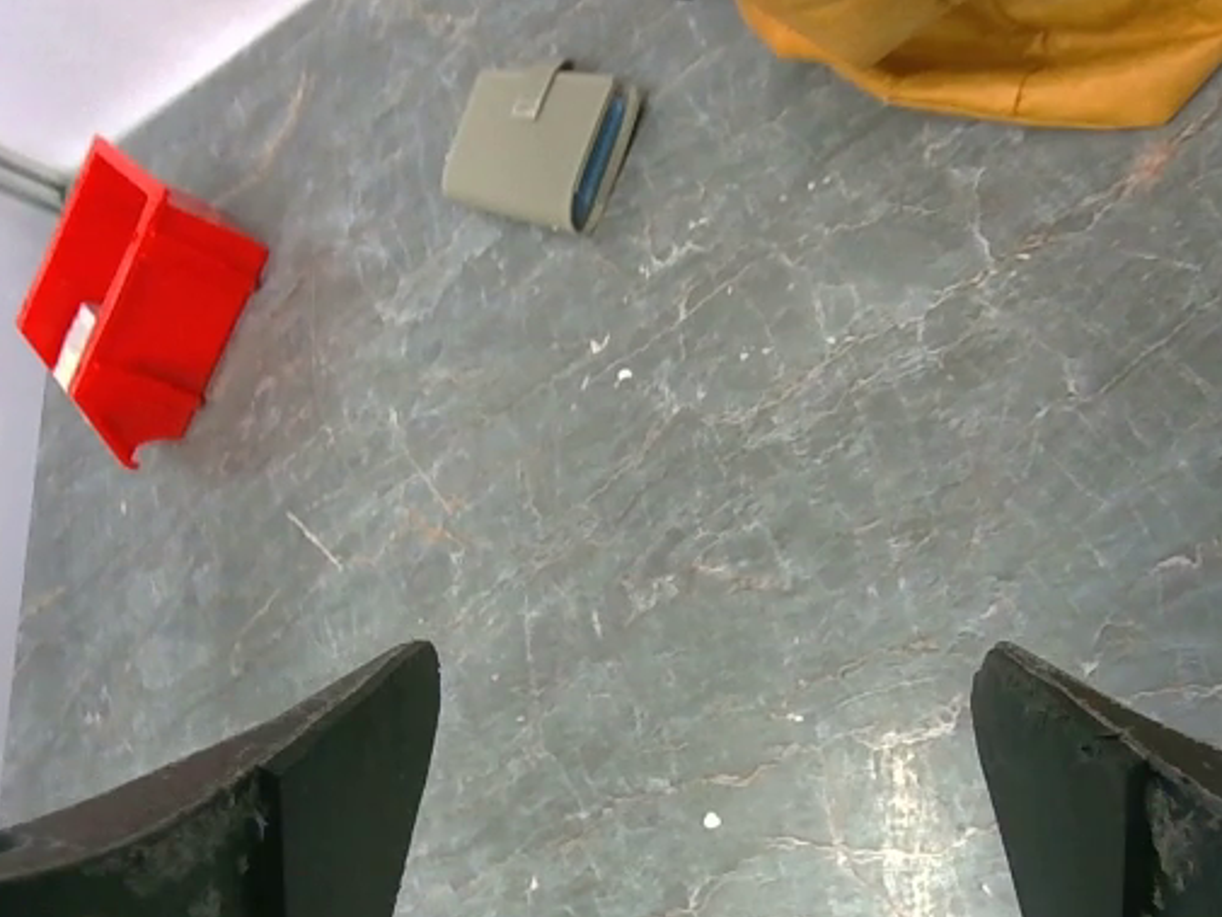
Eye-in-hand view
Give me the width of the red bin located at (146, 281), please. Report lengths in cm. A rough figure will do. 13
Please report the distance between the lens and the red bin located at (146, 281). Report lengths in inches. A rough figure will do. 23
